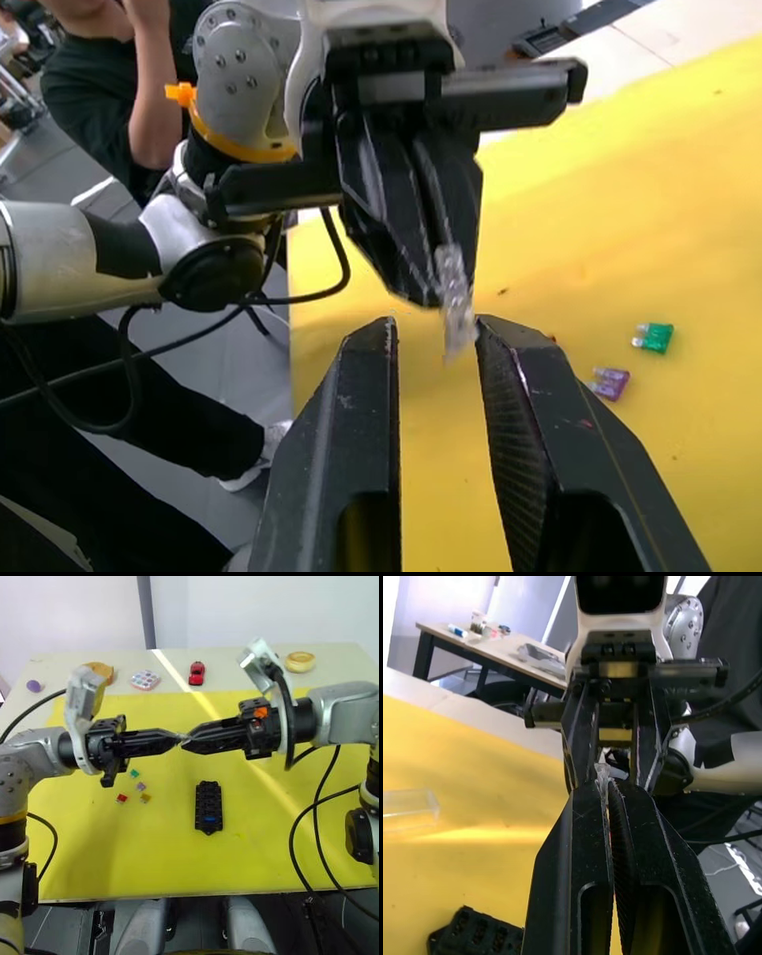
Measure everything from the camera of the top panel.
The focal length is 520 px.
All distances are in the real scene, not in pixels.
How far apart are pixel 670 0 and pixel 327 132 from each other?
1.865ft

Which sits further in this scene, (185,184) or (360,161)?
(185,184)

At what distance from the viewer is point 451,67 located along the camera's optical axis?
149mm

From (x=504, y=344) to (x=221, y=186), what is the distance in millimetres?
115

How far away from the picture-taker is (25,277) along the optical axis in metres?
0.259

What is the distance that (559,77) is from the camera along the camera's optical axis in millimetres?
162

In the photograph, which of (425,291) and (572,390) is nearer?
(572,390)

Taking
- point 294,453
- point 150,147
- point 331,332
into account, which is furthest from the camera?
point 150,147

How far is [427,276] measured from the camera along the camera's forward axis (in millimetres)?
102

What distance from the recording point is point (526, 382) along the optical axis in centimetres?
7.0

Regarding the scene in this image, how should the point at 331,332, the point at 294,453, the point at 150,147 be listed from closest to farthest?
the point at 294,453
the point at 331,332
the point at 150,147

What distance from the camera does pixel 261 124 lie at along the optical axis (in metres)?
0.253

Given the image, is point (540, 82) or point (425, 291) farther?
point (540, 82)

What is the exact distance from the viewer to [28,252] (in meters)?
0.259

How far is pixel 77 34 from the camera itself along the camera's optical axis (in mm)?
967

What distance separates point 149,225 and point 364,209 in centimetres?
23.3

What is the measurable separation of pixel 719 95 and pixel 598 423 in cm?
44.3

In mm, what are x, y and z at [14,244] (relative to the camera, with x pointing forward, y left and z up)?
(256, 182, 20)

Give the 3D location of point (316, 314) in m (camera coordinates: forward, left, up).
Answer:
(0.418, 0.051, -0.023)

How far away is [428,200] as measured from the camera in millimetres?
120

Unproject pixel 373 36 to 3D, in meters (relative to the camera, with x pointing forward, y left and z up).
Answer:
(0.145, 0.002, 0.071)

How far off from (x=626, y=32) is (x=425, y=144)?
1.717ft

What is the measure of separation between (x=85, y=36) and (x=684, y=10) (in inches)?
38.97
